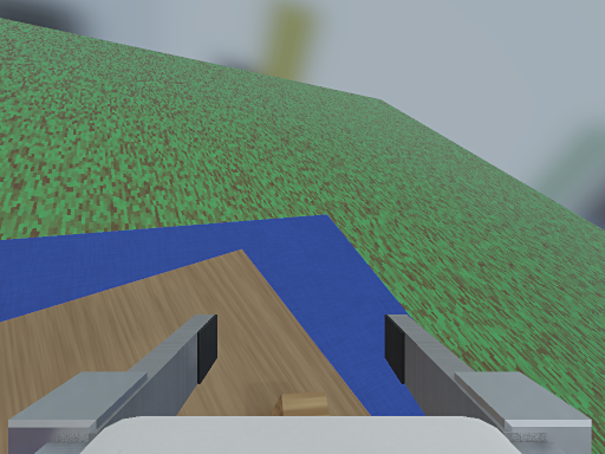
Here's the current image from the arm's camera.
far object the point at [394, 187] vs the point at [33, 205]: the point at [394, 187]
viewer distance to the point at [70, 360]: 23 cm
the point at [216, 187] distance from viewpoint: 166 cm
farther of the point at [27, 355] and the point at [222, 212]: the point at [222, 212]
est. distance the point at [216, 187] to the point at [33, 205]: 80 cm
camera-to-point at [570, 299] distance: 183 cm
